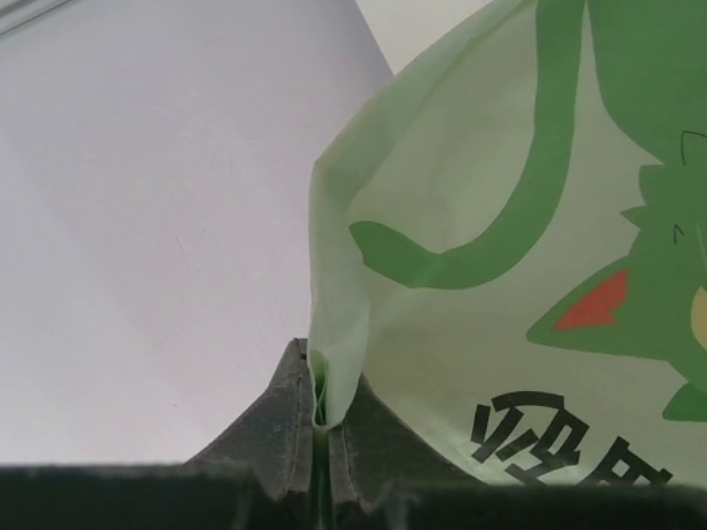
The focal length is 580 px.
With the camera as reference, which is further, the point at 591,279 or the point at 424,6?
the point at 424,6

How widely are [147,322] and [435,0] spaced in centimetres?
50.1

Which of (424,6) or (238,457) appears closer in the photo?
(238,457)

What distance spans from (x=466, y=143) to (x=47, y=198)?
667mm

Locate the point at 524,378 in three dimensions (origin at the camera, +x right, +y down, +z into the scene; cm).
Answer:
(4.9, 3.3, 16.7)

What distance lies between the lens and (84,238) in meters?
0.71

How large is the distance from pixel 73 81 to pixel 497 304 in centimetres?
68.8

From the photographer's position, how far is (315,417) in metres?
0.09

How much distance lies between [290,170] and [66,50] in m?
0.30

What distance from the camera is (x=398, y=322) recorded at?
0.15 metres

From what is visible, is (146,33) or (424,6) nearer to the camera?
(424,6)

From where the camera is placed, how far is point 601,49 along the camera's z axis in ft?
0.59

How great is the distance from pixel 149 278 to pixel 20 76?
0.924 ft

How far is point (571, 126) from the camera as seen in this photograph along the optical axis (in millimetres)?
176

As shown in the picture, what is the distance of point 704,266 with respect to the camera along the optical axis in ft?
0.60

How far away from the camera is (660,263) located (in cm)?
18.0

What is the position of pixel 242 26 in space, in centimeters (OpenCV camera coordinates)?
(-14.2, -30.2, 73.8)

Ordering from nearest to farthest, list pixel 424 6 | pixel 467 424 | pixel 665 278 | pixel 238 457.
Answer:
pixel 238 457 < pixel 467 424 < pixel 665 278 < pixel 424 6

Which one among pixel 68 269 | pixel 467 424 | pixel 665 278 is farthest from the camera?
pixel 68 269

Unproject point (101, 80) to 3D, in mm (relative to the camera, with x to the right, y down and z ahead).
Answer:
(-307, -225, 700)

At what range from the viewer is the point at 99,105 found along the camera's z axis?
701mm

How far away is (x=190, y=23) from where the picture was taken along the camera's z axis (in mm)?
722

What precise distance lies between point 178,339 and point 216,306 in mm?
64
